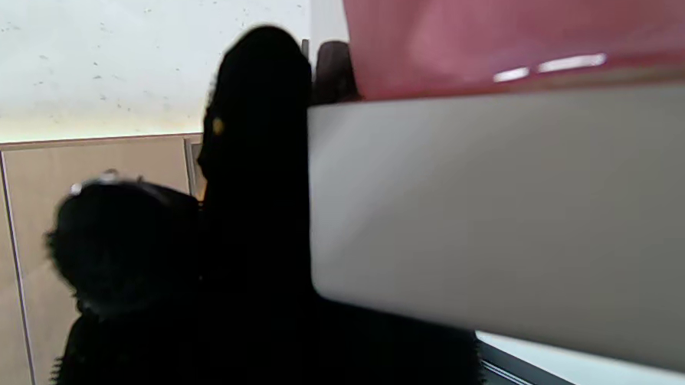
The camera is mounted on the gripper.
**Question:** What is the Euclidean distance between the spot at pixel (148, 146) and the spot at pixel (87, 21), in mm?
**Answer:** About 173 millimeters

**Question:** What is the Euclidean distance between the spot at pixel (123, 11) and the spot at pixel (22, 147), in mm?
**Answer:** About 211 millimeters

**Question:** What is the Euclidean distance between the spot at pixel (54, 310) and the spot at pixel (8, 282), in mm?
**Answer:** About 62 millimeters

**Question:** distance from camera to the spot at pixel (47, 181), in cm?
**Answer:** About 49.6 centimeters

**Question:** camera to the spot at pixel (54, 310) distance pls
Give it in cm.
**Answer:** About 50.9 centimeters

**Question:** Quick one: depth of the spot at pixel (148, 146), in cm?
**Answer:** About 57.6 centimeters

